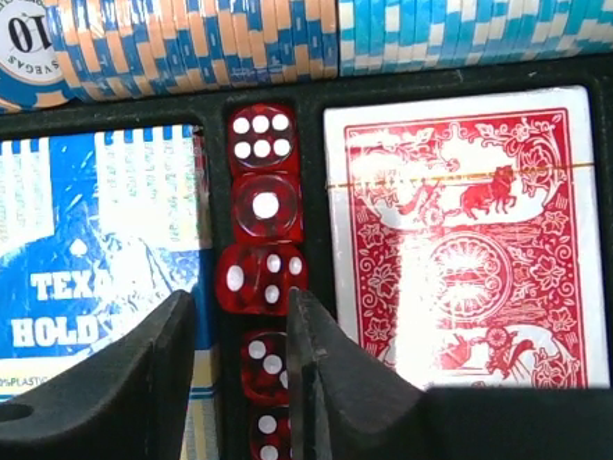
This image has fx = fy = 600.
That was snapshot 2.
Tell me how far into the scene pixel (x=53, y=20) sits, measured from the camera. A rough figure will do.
14 centimetres
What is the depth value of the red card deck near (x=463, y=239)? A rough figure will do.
15 centimetres
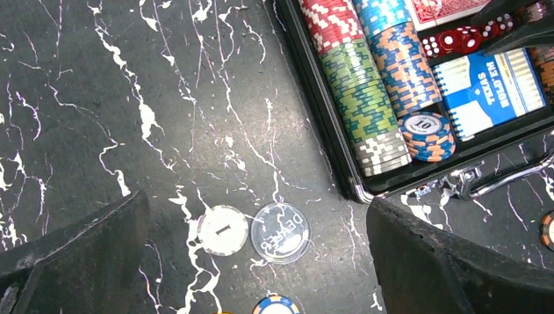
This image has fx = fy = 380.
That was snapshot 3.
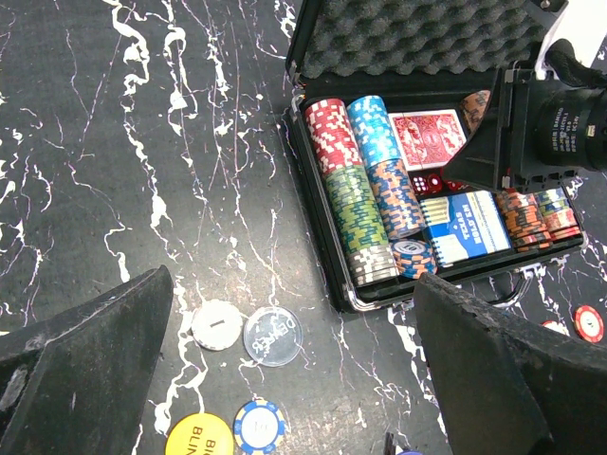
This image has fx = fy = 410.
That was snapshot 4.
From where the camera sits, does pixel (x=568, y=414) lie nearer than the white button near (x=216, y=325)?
Yes
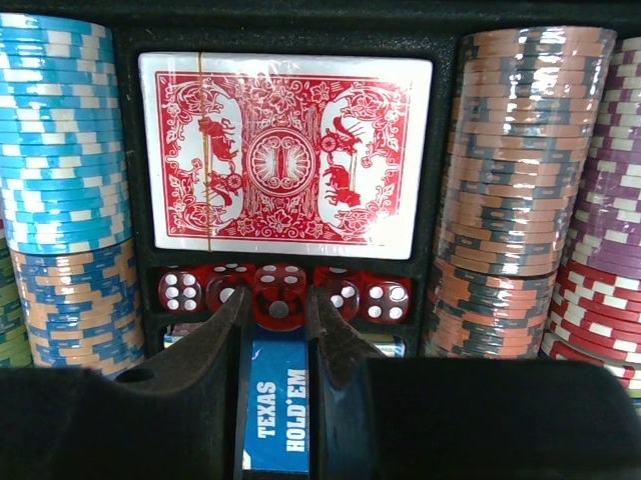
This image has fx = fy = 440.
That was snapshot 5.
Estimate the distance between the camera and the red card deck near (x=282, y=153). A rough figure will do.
14 centimetres
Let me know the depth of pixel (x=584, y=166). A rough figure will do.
14 centimetres
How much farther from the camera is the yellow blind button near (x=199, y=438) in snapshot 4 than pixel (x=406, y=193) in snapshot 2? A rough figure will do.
14 centimetres
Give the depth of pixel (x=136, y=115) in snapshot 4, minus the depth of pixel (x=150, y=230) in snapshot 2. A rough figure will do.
21 centimetres
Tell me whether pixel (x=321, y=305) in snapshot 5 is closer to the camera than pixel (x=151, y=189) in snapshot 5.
Yes
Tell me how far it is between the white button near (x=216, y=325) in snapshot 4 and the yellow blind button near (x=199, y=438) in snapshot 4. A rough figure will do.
8 centimetres
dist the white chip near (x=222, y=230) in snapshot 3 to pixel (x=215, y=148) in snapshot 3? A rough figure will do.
7 centimetres
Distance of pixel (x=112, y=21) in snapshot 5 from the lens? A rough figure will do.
12 centimetres
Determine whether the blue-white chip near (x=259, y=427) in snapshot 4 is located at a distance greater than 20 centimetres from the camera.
Yes
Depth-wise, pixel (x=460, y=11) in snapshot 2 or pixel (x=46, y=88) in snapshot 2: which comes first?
Pixel (x=460, y=11) in snapshot 2
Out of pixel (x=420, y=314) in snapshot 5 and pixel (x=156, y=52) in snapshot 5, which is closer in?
Pixel (x=156, y=52) in snapshot 5
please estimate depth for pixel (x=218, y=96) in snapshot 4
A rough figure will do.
39 centimetres
